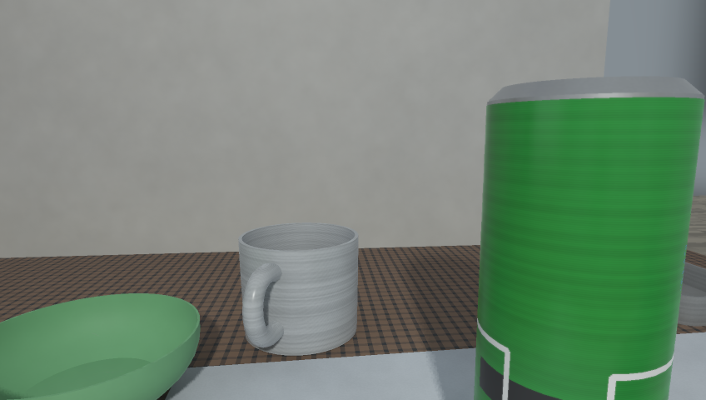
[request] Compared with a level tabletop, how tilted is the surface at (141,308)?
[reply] Around 79°
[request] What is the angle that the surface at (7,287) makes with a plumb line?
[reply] Around 90°
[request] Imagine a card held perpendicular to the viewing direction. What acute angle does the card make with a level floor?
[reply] Around 81°
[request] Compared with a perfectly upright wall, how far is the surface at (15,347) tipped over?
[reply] Around 25°
